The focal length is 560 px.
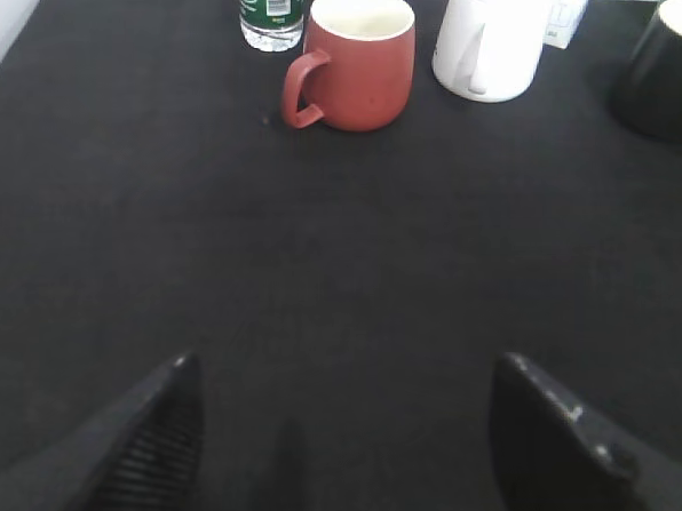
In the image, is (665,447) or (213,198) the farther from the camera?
(213,198)

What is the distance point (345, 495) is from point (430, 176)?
0.239 m

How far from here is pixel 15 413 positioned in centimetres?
28.7

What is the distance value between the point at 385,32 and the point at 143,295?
0.291m

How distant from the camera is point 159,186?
1.306ft

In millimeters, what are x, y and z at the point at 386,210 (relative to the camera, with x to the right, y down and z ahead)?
(32, -32, 397)

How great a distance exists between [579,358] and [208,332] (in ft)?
0.700

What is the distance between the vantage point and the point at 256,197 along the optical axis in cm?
39.7

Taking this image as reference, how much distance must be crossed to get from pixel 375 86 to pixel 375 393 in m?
0.238

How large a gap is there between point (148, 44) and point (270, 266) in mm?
293

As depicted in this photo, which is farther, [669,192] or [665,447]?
[669,192]

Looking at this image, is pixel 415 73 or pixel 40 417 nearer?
pixel 40 417

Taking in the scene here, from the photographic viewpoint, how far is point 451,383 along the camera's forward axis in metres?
0.313

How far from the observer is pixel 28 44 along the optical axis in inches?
19.91

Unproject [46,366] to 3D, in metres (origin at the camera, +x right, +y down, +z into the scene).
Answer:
(-0.158, 0.060, 0.305)

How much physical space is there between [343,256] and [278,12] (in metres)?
0.259

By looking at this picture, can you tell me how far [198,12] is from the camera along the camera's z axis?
563 mm

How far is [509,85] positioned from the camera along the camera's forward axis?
48.4 cm

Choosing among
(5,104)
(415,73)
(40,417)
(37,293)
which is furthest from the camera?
(415,73)

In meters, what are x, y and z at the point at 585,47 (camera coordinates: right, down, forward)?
(0.244, -0.208, 0.565)

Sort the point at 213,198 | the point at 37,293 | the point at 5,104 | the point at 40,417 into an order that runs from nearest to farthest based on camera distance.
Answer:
the point at 40,417 < the point at 37,293 < the point at 213,198 < the point at 5,104

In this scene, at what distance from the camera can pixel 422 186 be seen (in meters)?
0.415

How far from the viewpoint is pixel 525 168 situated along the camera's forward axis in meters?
0.436
